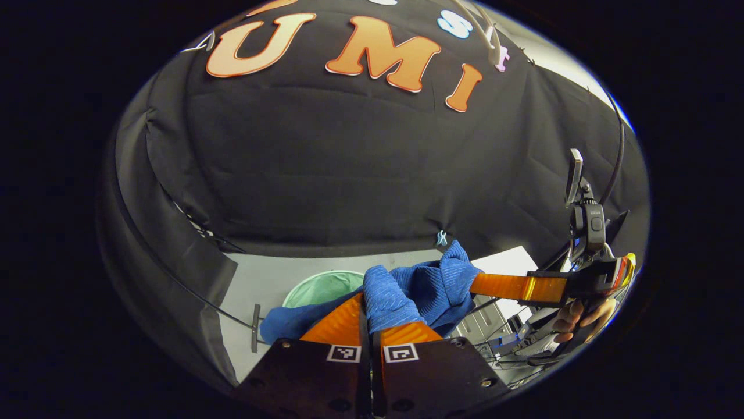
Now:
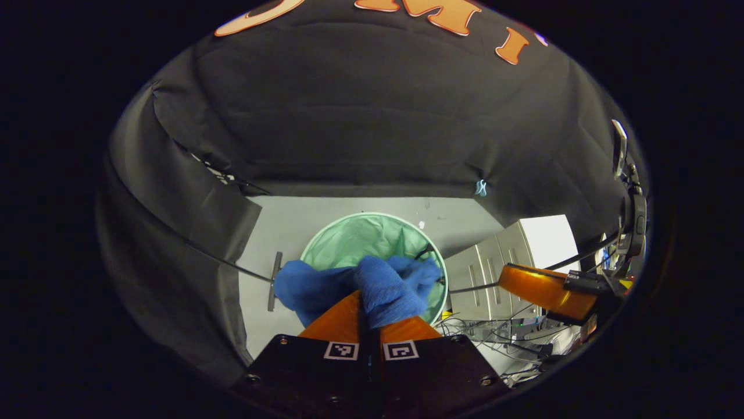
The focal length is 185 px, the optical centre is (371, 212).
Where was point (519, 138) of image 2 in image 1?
[472, 186]
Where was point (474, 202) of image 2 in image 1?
[436, 251]
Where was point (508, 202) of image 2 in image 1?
[471, 245]
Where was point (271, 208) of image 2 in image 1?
[247, 265]
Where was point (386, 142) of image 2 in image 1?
[350, 206]
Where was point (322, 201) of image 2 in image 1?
[294, 260]
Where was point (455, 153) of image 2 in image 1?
[412, 210]
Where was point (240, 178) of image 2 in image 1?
[218, 235]
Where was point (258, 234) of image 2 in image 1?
[236, 288]
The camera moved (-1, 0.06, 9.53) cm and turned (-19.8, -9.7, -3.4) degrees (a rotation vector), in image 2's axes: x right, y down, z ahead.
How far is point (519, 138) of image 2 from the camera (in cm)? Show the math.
Match in image 1: (472, 186)
Lens distortion: too large to triangulate
Estimated depth ~ 70.6 cm
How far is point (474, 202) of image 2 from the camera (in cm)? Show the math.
Match in image 1: (436, 251)
Lens distortion: too large to triangulate
Estimated depth ~ 115.9 cm
